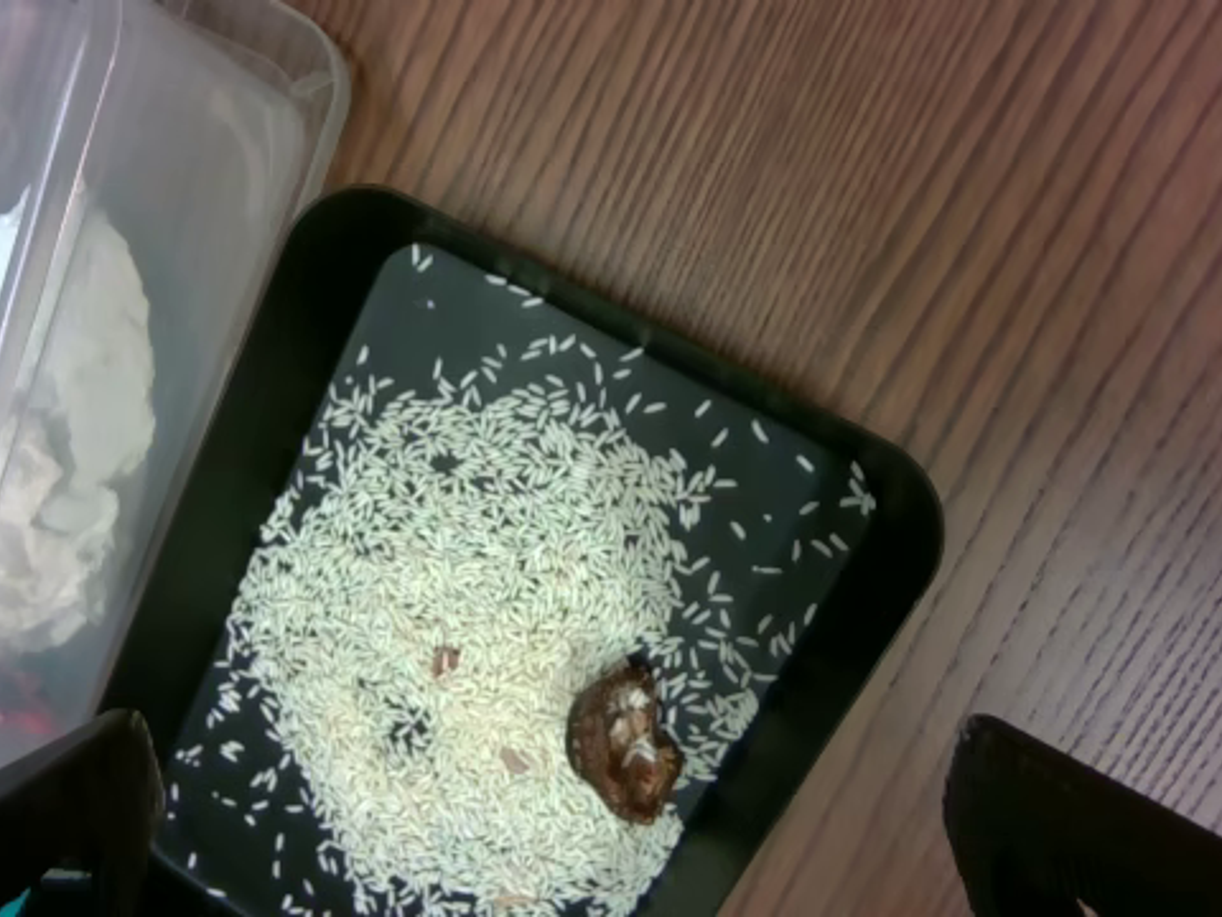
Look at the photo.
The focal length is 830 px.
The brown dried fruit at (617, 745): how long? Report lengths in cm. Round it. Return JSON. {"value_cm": 4}
